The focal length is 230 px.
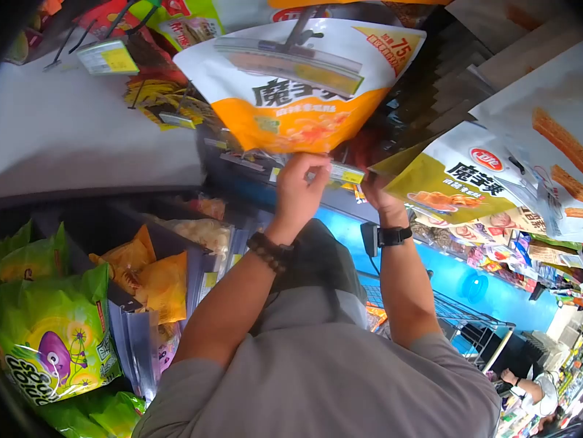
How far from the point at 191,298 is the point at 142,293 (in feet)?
0.511

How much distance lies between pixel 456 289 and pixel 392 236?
1644 millimetres

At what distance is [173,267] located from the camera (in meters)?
0.374

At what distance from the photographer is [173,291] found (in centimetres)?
37.6

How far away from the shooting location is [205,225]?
607mm

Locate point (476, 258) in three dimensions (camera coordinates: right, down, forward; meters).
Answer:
(1.239, 0.264, 1.111)

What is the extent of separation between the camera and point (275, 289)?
54.0 centimetres

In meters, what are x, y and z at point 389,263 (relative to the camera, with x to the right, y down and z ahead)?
(0.195, 0.090, 0.412)

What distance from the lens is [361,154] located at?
36.9cm

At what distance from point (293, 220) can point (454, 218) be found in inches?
11.38

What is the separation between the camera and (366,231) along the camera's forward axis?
17.25 inches

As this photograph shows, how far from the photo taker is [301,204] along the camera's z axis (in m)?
0.377

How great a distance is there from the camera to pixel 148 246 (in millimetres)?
415

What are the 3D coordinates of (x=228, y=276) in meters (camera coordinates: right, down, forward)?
(-0.110, 0.100, 0.372)

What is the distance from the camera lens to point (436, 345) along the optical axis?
0.267 meters
